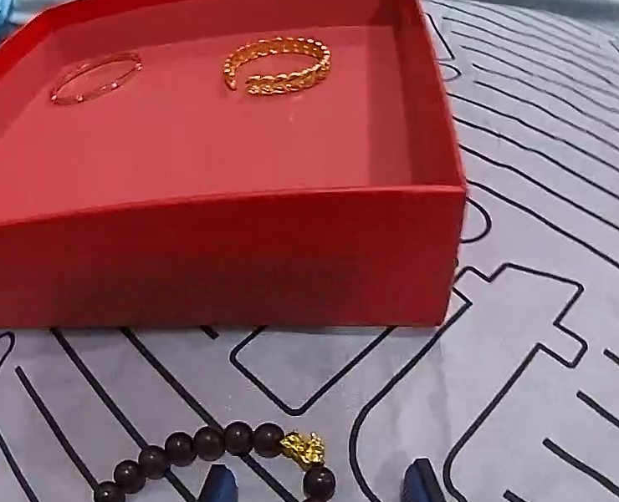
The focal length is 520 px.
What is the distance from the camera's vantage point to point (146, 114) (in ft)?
0.84

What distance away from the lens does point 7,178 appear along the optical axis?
23.6 cm

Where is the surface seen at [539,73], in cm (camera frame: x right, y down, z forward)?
(12.7, -10.5, 26.1)

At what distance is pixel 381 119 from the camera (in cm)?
22.7

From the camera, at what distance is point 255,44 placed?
0.939 feet

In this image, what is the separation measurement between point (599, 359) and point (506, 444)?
4.2 centimetres

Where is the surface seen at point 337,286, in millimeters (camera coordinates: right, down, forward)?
(7, 9, 136)

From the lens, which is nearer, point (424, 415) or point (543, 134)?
point (424, 415)

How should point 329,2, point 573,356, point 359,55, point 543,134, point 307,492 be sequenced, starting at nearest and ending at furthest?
point 307,492 < point 573,356 < point 543,134 < point 359,55 < point 329,2

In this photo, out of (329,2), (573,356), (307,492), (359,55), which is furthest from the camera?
(329,2)

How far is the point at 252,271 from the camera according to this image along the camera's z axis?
0.13 m

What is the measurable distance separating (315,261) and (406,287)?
2.6 centimetres

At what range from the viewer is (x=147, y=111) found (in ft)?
0.85

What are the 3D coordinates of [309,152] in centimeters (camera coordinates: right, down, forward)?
(0.0, -4.1, 21.3)

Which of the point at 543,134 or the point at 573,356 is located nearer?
the point at 573,356

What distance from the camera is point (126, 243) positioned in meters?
0.13

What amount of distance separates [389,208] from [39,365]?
0.12 meters

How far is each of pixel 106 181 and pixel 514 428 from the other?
0.622 feet

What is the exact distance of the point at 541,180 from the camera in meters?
0.19

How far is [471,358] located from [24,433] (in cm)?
13.8

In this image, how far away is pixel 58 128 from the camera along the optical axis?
0.27m

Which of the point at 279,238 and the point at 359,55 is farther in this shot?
the point at 359,55

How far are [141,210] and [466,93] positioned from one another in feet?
0.61
